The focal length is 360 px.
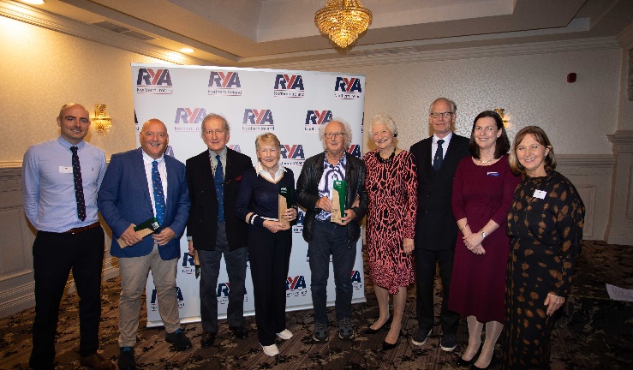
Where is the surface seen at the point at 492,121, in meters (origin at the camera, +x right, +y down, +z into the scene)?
(1.19, -0.43, 2.40)

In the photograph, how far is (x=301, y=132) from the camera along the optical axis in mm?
3629

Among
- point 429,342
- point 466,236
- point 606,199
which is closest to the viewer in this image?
point 466,236

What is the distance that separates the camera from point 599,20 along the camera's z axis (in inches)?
190

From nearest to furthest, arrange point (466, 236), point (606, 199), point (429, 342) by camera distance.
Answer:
point (466, 236) → point (429, 342) → point (606, 199)

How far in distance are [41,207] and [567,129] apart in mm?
7022

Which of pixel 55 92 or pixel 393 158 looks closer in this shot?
pixel 393 158

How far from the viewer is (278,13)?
5.55m

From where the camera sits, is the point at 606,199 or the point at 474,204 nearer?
the point at 474,204

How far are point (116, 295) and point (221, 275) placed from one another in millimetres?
1575

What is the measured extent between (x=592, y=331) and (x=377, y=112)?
4780 mm

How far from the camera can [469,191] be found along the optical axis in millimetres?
2492

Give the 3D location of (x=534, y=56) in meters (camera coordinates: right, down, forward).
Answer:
(3.59, -2.11, 5.86)

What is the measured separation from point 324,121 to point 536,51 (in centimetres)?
442

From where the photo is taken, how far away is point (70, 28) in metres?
4.38

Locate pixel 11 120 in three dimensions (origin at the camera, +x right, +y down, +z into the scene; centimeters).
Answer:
(-330, -70, 384)

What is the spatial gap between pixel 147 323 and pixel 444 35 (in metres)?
5.51

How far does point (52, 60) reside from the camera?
4.25m

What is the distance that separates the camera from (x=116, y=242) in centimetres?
261

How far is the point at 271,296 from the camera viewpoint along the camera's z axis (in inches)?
111

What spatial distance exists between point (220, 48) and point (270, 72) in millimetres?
3266

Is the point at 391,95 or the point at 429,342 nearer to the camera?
the point at 429,342

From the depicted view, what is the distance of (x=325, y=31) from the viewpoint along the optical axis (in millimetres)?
4094
